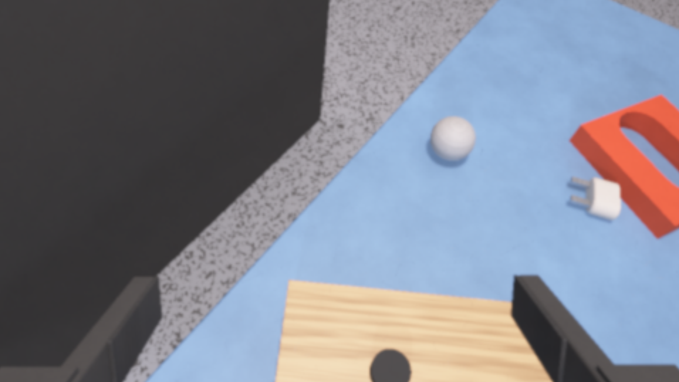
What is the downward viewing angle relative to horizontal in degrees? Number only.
58
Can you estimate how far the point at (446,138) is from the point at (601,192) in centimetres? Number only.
15.0
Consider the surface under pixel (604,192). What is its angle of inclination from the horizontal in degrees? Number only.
1
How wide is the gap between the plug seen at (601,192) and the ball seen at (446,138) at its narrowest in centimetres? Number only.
9.7
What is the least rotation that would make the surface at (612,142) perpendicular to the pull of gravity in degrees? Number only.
0
